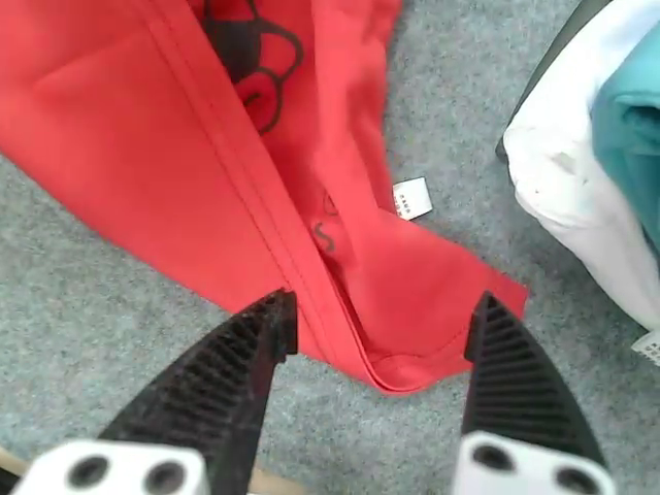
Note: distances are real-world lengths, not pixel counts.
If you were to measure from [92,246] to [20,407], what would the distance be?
0.078 metres

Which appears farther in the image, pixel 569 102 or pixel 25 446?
pixel 25 446

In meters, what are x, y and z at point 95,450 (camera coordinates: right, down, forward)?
(-0.036, 0.033, 0.075)

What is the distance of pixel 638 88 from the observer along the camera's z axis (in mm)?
117

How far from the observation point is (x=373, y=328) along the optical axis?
0.192 metres

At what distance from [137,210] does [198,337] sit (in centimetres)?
5.9

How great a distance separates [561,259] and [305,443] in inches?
5.41

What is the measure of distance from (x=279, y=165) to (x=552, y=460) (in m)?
0.144

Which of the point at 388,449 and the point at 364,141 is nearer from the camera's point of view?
the point at 364,141

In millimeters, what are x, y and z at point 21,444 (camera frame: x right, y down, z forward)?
(-132, 89, 203)

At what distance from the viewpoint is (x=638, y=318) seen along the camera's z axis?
0.601 ft

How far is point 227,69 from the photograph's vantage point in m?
0.186

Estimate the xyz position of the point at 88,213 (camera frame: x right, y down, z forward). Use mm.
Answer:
(-93, -11, 186)

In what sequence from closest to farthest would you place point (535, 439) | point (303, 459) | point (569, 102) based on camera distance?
point (535, 439)
point (569, 102)
point (303, 459)

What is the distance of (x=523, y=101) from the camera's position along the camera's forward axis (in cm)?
19.1

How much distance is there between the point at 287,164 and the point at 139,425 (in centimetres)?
12.7

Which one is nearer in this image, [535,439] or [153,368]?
[535,439]

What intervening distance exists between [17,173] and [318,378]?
150 mm

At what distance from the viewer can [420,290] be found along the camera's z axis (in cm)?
18.8

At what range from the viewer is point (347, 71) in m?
0.173

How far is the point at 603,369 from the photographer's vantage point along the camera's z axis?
20.9cm

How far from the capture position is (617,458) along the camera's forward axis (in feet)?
0.703

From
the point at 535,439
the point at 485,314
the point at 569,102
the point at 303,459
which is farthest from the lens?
the point at 303,459
